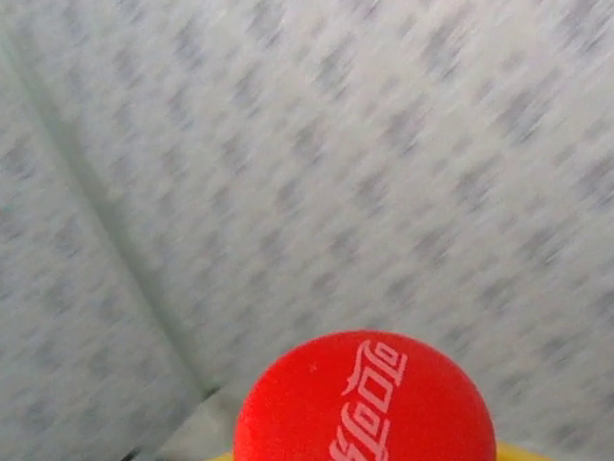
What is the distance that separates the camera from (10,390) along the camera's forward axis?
772 mm

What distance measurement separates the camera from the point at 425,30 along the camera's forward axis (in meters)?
0.456

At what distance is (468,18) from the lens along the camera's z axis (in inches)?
16.97

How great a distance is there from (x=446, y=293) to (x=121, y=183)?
0.519m

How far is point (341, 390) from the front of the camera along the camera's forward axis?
67 mm

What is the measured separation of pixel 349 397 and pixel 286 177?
57.6 centimetres

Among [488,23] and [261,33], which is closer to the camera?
[488,23]

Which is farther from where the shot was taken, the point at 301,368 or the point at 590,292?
the point at 590,292

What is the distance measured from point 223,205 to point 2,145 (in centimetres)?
32.5

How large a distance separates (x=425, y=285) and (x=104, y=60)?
19.27 inches

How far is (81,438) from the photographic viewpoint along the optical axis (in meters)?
0.847

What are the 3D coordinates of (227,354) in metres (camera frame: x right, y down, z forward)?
(-0.137, 0.217, 0.929)

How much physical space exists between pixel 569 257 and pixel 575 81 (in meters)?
0.164

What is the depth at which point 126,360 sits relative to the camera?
0.911 metres

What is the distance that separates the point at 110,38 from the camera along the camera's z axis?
0.683 meters

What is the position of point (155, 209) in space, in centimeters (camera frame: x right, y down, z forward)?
(-22.4, -2.9, 81.9)

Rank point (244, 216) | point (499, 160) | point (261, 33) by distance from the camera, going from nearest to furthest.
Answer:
point (499, 160) → point (261, 33) → point (244, 216)

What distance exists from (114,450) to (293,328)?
0.387m

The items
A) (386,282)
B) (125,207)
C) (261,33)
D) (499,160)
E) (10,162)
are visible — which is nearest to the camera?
(499,160)

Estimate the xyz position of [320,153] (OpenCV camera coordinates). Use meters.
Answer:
(0.016, -0.082, 0.588)

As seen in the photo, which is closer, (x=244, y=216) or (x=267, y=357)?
(x=244, y=216)

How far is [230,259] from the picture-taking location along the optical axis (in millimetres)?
778

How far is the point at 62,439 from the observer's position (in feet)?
2.699
